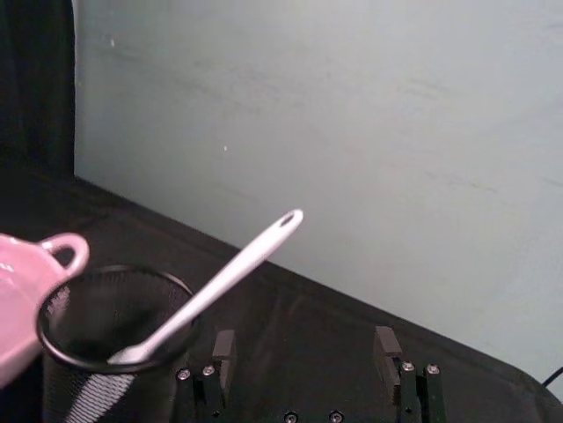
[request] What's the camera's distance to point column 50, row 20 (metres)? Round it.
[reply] about 0.74 m
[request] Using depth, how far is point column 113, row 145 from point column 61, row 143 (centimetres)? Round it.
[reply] about 12 cm
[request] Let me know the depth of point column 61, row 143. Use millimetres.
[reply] about 853 mm
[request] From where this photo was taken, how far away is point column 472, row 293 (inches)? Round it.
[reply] about 28 in
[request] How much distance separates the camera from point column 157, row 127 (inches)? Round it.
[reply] about 32 in
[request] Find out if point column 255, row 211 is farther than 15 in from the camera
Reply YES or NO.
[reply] YES
